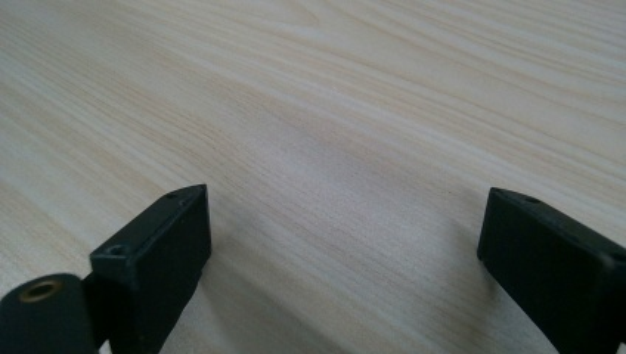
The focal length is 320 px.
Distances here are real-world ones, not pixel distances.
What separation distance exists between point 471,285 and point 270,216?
0.07m

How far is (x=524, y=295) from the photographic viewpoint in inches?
2.64

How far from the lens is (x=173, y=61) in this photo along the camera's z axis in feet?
0.47

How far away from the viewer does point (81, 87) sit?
13.5cm

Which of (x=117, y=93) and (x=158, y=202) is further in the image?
(x=117, y=93)

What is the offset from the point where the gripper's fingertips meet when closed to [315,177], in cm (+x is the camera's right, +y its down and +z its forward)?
(-0.8, -0.6, 0.2)

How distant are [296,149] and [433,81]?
0.07 meters

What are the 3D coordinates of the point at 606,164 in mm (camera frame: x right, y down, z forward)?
(106, -4, 116)

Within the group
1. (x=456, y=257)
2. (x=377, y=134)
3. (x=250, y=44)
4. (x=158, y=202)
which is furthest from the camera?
(x=250, y=44)

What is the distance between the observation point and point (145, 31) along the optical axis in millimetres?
152

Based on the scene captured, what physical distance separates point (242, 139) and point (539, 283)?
9.9 cm

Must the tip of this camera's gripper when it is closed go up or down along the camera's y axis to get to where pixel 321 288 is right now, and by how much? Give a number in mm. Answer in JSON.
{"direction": "down", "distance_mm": 27}

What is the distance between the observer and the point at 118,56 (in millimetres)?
143

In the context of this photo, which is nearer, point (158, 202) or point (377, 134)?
point (158, 202)

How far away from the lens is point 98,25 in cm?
15.4

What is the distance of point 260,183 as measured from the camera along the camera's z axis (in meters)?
0.11

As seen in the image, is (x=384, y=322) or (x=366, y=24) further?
(x=366, y=24)

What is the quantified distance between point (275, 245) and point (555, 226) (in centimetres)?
7.3

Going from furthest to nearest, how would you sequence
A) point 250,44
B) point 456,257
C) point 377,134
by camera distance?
point 250,44, point 377,134, point 456,257

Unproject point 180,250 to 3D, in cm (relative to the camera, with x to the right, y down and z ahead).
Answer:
(-2.9, 1.6, 7.1)

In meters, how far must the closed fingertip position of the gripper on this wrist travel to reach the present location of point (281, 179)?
0.02

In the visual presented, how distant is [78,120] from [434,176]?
0.14 metres

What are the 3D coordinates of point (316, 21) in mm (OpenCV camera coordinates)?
(2, -75, 154)

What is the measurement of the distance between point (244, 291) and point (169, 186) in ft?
0.15

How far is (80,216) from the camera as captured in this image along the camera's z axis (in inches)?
4.24

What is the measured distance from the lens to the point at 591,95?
131mm

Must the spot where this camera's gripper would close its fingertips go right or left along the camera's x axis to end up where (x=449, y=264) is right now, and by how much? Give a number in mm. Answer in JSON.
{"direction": "right", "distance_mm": 34}
